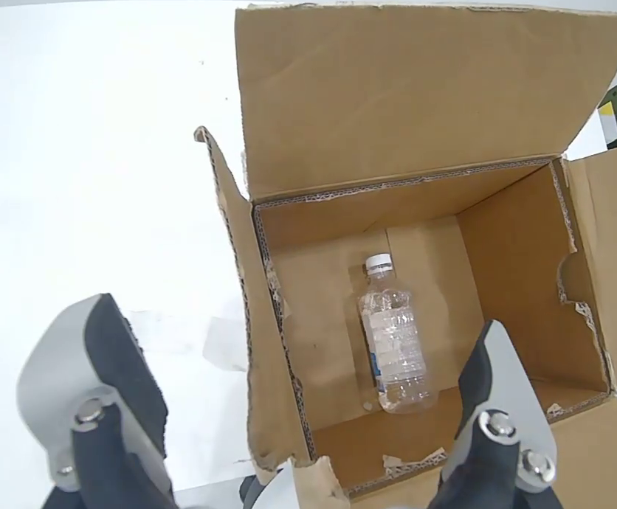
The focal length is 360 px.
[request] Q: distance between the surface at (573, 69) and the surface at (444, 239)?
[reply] ~24.5 centimetres
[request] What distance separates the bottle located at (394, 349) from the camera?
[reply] ~39.0 centimetres
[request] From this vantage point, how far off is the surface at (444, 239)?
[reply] ~48.7 centimetres
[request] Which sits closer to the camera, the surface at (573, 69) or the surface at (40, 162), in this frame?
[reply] the surface at (573, 69)
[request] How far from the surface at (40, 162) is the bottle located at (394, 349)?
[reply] ~45.1 centimetres
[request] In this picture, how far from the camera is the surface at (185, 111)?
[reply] ~45.0 centimetres
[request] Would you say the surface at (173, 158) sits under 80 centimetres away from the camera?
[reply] yep
